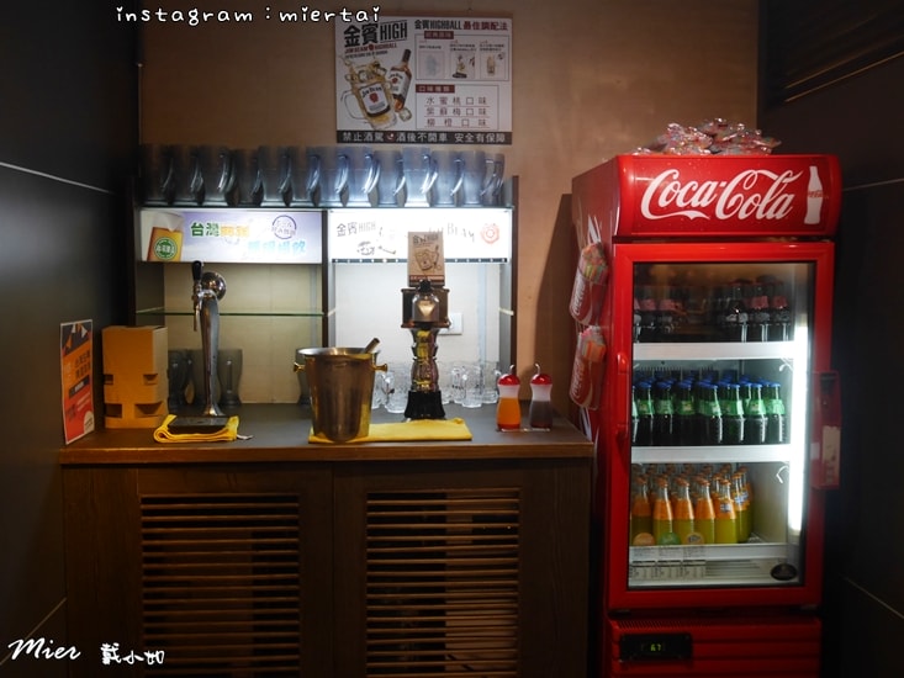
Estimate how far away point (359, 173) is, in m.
2.587
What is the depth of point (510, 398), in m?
2.403
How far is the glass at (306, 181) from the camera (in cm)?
262.1
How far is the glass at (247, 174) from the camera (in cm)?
268.5
